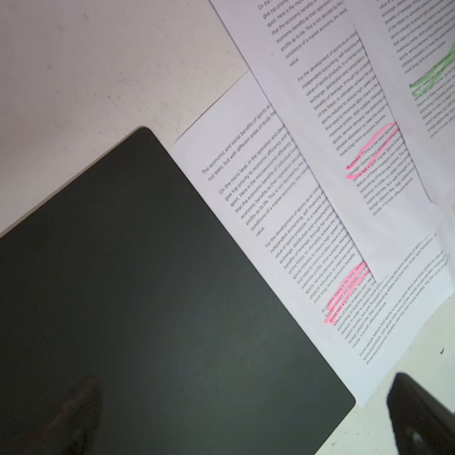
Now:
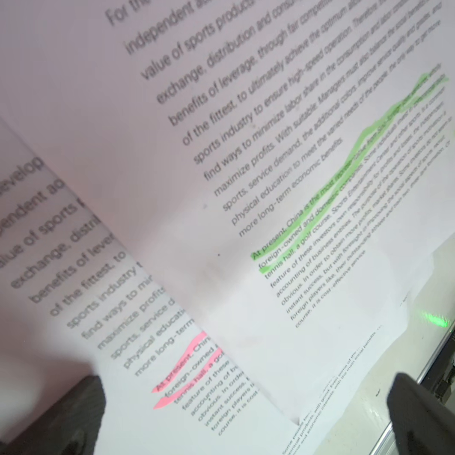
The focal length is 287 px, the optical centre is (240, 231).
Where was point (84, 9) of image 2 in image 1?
[278, 116]
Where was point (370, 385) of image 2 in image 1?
[430, 337]
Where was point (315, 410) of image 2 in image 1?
[382, 331]
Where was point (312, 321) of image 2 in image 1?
[371, 256]
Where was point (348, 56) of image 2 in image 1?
[373, 118]
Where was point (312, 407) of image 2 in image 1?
[379, 326]
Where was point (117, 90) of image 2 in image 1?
[284, 137]
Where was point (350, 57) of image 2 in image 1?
[374, 119]
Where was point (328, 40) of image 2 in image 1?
[361, 113]
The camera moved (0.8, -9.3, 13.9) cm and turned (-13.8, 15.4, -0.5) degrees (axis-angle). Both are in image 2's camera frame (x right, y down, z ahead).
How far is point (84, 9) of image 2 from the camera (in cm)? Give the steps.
Same point in image 1: (278, 116)
Lens distortion: small, but non-square pixels can throw off triangulation
Depth by eye ≈ 6.7 cm
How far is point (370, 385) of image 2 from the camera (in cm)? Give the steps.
Same point in image 1: (430, 337)
Lens distortion: small, but non-square pixels can throw off triangulation
Depth by eye ≈ 23.6 cm
